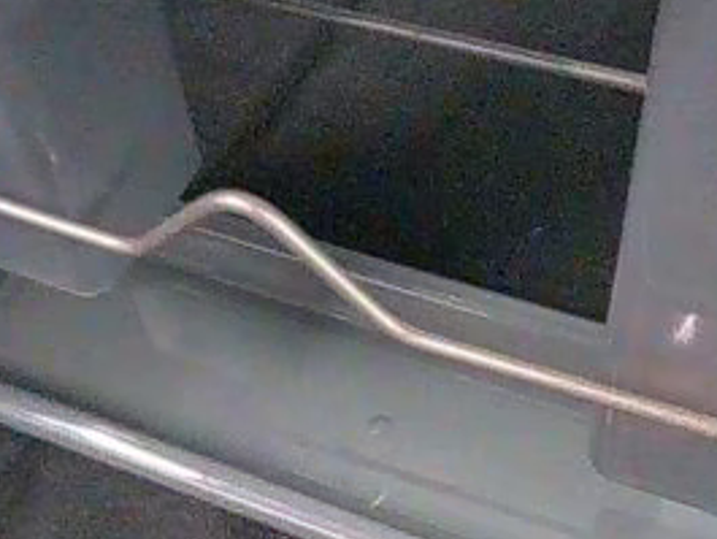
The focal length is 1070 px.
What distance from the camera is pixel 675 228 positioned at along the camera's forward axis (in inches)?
5.24

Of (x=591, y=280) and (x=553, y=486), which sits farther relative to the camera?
(x=591, y=280)

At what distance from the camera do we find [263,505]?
0.214 m

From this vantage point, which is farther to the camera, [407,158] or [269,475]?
[407,158]

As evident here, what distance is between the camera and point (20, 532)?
223 millimetres

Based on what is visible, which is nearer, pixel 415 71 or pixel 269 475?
pixel 269 475

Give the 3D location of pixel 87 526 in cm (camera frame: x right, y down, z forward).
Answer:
(-5.8, 5.5, 22.2)

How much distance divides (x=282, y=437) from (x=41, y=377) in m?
0.056

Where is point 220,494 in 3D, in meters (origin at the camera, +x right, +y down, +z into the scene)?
(-0.028, 0.046, 0.216)

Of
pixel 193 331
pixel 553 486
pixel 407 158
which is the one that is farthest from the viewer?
pixel 407 158

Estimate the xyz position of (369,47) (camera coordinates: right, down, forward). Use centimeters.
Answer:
(0.3, -5.9, 29.4)

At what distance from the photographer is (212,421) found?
0.737 ft

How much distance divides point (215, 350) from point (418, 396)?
46 millimetres

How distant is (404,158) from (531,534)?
4.27 inches

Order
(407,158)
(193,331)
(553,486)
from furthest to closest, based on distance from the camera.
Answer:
1. (407,158)
2. (193,331)
3. (553,486)

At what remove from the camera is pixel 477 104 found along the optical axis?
28.3 cm

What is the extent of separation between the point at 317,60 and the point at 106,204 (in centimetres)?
11.0

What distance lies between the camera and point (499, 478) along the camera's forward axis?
0.701 feet

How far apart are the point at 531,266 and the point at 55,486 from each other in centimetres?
12.2

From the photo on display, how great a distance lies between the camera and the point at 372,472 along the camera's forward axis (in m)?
0.216

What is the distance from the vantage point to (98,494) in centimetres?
22.5

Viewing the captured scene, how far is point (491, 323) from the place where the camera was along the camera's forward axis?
0.231 m

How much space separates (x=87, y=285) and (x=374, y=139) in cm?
9.8
